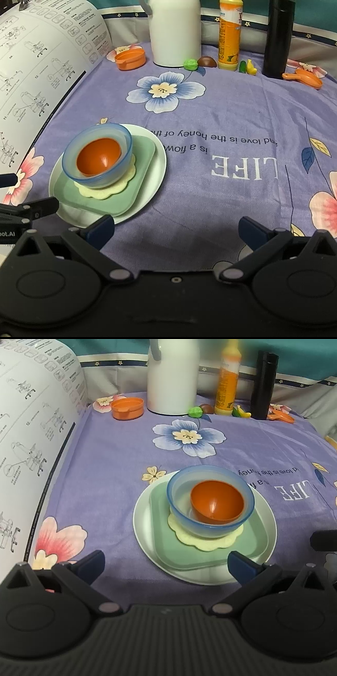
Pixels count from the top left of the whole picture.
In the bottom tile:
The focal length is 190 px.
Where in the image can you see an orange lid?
(128, 407)

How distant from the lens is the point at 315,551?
22.3 centimetres

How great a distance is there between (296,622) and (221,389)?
0.557m

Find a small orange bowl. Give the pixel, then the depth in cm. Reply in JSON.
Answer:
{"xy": [216, 502], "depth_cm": 24.1}

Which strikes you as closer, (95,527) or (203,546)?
(203,546)

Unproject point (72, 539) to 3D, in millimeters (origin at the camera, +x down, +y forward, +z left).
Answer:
(45, 238, 131)

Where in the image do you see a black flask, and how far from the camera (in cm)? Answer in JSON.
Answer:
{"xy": [264, 386], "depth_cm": 43.9}

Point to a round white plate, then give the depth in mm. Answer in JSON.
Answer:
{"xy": [268, 520], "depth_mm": 238}

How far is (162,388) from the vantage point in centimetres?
44.0

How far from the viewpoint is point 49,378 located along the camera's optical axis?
0.326 m

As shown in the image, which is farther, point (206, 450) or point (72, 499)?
point (206, 450)

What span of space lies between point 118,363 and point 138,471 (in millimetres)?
457

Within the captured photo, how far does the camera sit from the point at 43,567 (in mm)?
208

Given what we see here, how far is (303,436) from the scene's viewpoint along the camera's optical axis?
481 millimetres

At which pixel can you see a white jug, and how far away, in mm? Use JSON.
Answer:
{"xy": [172, 378], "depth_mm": 414}

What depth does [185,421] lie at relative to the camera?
1.540 ft

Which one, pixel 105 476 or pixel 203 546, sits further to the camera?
pixel 105 476

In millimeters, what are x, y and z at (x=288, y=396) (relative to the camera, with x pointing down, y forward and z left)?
(-425, 543, -466)

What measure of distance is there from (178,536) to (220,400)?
17.49 inches

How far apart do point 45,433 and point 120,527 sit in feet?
0.908

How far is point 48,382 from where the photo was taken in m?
0.325

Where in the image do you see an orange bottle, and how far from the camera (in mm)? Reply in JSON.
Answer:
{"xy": [228, 386], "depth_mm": 433}

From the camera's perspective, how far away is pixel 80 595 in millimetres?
65
